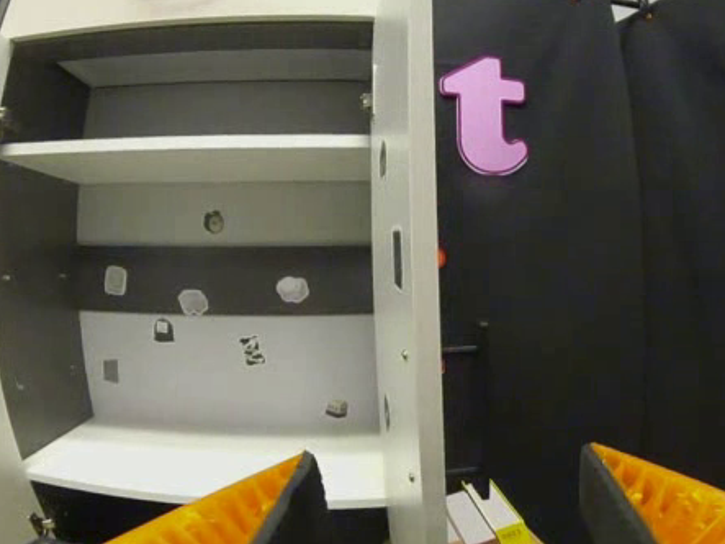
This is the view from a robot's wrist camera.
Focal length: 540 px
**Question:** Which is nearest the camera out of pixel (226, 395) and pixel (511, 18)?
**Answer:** Between pixel (511, 18) and pixel (226, 395), the nearer to the camera turns out to be pixel (226, 395).

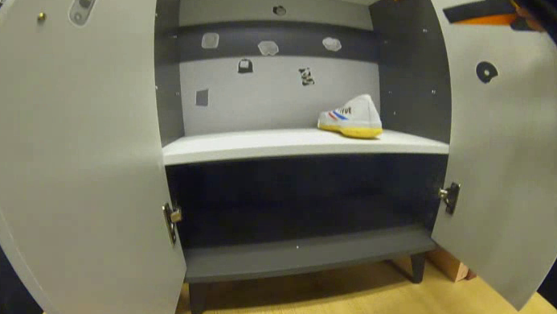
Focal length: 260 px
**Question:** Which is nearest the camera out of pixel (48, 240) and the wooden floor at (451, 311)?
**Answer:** Between the wooden floor at (451, 311) and pixel (48, 240), the nearer to the camera turns out to be pixel (48, 240).

